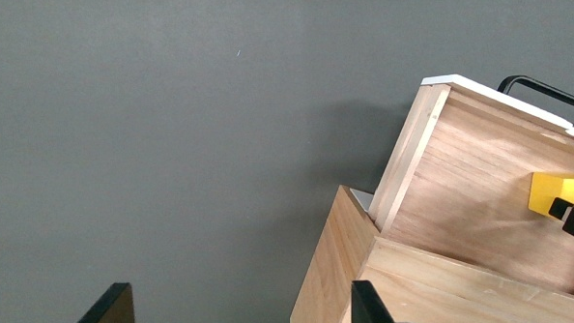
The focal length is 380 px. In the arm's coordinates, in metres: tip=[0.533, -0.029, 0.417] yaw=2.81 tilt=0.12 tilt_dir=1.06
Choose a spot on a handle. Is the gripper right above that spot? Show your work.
Handle: pixel (523, 80)
Where the gripper would land: (266, 148)
Gap right in the image ≈ 0.301 m
Gap up in the image ≈ 0.097 m
Image right, in the arm's axes = (cos(yaw), sin(yaw)) = (cos(2.81), sin(2.81)) = (-0.946, 0.326)
Image up, in the arm's axes = (-sin(yaw), cos(yaw)) = (-0.326, -0.946)
Move = gap right · image right + gap up · image up = 0.301 · (-0.946, 0.326) + 0.097 · (-0.326, -0.946) = (-0.316, 0.006) m
Goal = tip + move = (0.533, -0.029) + (-0.316, 0.006) = (0.217, -0.023) m
Distance to move = √((-0.316)² + 0.006²) = 0.316 m
Lined up (within 0.02 m)? 0.316 ≥ 0.02, so no
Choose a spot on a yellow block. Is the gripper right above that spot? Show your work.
Yellow block: pixel (549, 187)
Where the gripper would land: (266, 148)
Gap right in the image ≈ 0.336 m
Gap up in the image ≈ -0.026 m
Image right, in the arm's axes = (cos(yaw), sin(yaw)) = (cos(2.81), sin(2.81)) = (-0.946, 0.326)
Image up, in the arm's axes = (-sin(yaw), cos(yaw)) = (-0.326, -0.946)
Move = gap right · image right + gap up · image up = 0.336 · (-0.946, 0.326) + (-0.026) · (-0.326, -0.946) = (-0.309, 0.134) m
Goal = tip + move = (0.533, -0.029) + (-0.309, 0.134) = (0.224, 0.105) m
Distance to move = √((-0.309)² + 0.134²) = 0.337 m
Lined up (within 0.02 m)? 0.337 ≥ 0.02, so no
